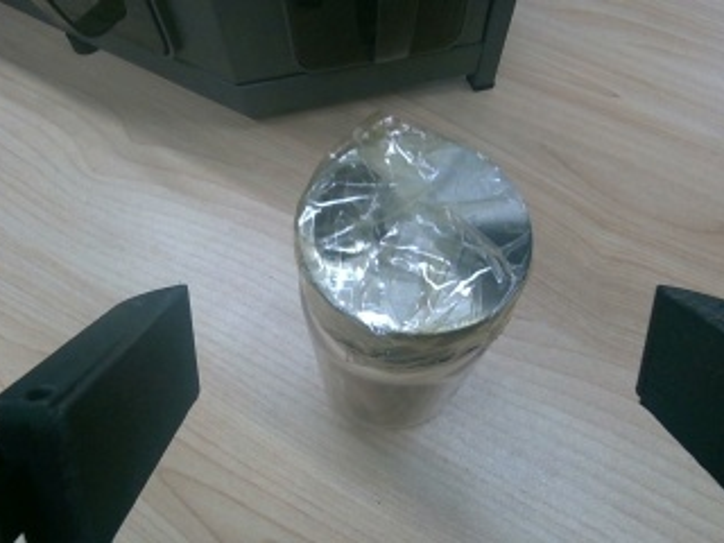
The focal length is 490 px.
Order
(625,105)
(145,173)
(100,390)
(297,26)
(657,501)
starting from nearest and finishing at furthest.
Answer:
(100,390), (657,501), (297,26), (145,173), (625,105)

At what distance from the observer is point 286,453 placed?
177mm

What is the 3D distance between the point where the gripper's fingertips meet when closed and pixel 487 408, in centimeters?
9.3

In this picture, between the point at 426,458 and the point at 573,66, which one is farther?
the point at 573,66

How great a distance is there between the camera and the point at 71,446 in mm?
59

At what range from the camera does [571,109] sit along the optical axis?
254 millimetres

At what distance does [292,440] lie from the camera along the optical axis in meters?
0.18

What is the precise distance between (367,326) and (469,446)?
10.7 centimetres

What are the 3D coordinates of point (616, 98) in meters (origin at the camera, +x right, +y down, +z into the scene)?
(0.136, -0.092, 0.258)

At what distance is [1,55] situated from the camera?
0.27 metres

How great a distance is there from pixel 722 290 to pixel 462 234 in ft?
0.56

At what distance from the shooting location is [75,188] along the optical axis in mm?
231

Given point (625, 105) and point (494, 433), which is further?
point (625, 105)

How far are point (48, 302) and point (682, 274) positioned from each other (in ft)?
0.88

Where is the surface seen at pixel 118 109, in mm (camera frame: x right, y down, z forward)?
(-124, -83, 253)

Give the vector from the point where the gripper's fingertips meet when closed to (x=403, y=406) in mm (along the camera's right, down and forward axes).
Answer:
(1, 34, 35)

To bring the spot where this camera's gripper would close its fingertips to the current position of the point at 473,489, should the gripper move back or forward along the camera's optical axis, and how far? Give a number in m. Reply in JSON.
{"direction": "forward", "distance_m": 0.060}

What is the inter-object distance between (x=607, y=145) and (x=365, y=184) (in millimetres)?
191

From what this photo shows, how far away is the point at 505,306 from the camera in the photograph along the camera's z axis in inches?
3.84

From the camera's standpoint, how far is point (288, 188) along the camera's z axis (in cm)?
23.1

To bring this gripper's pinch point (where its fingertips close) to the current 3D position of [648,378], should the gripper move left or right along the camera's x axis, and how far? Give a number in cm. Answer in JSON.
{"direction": "right", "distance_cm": 4.1}

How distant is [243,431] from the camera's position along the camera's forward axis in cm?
18.1

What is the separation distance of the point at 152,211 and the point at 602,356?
20.3 centimetres

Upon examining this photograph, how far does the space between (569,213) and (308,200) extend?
16.2 cm

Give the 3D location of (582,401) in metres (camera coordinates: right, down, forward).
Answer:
(0.085, 0.050, 0.186)

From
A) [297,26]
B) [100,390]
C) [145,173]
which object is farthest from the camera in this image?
[145,173]

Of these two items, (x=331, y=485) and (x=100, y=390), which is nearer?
(x=100, y=390)
